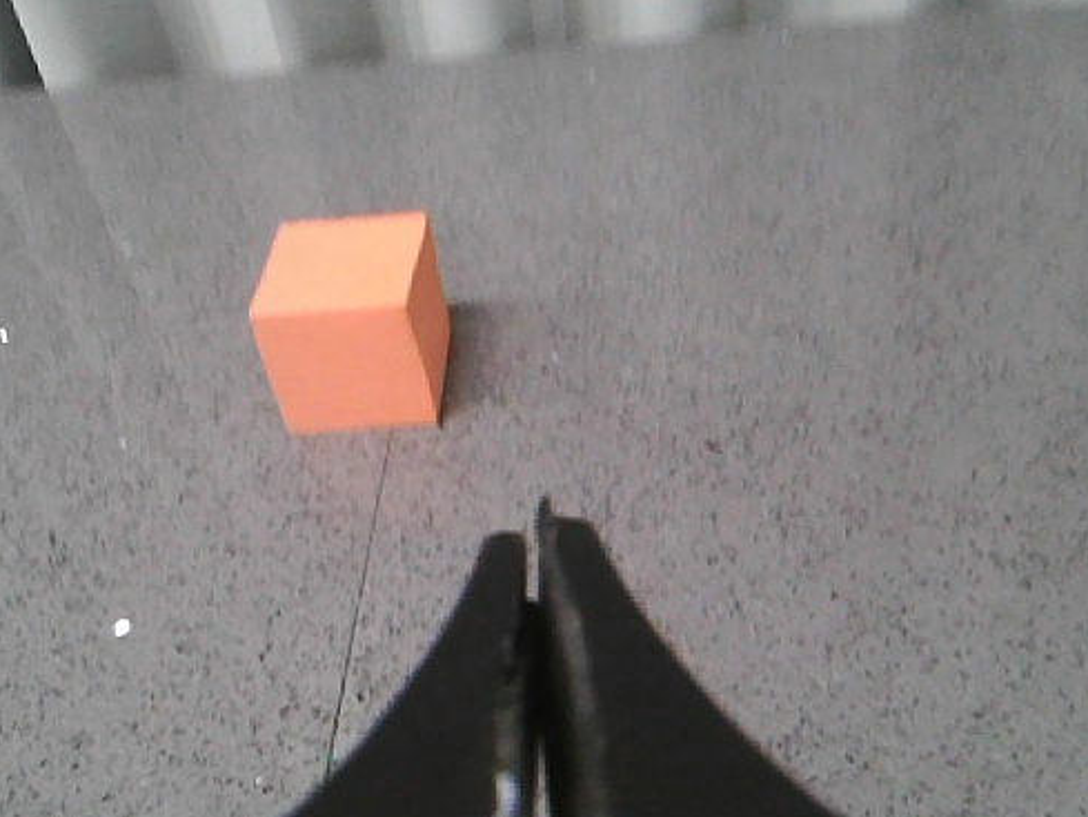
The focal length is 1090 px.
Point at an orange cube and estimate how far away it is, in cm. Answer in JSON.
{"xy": [345, 310], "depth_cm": 39.4}
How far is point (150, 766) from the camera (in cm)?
32.9
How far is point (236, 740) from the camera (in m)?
0.333
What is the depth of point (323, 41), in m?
0.712
